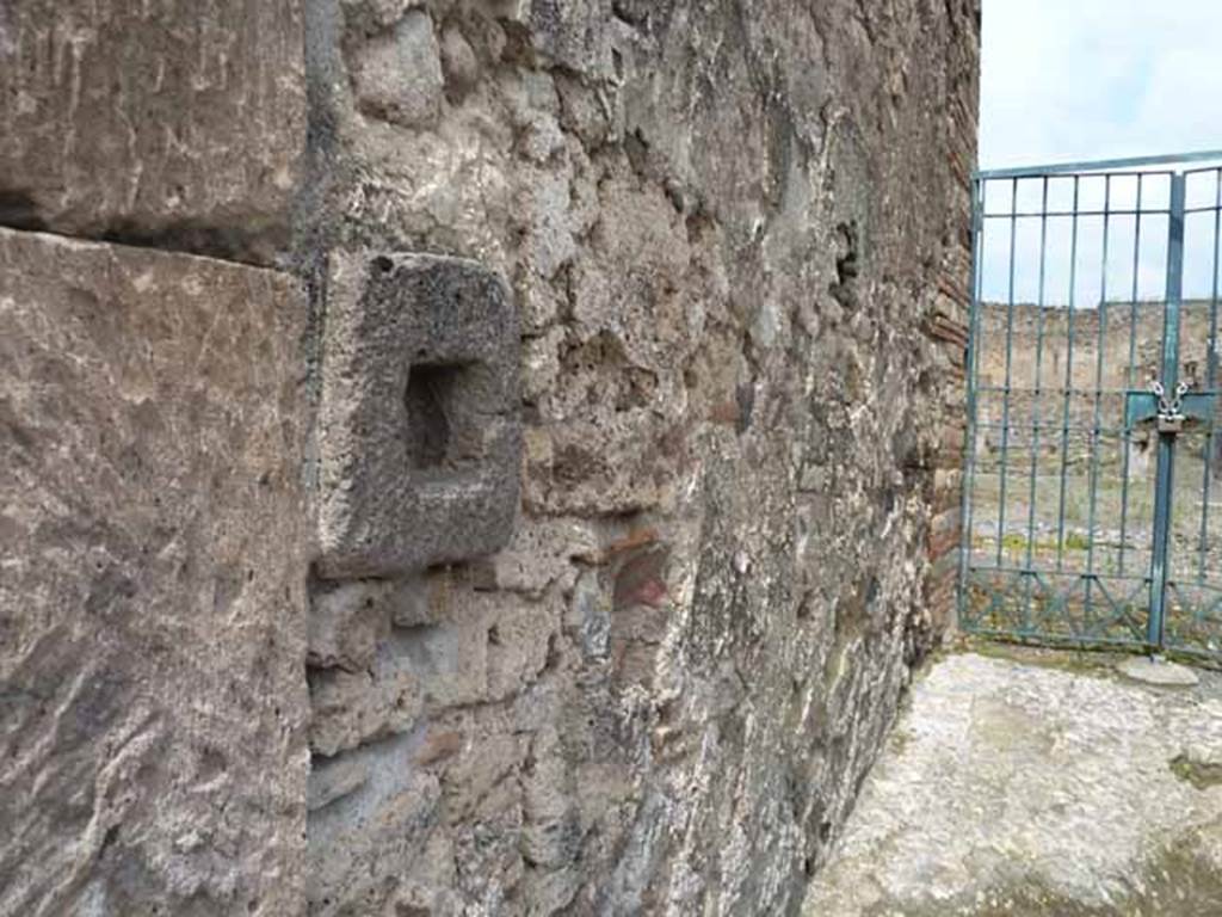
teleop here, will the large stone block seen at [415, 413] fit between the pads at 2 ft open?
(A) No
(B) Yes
B
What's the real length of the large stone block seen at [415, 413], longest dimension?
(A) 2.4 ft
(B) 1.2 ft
B
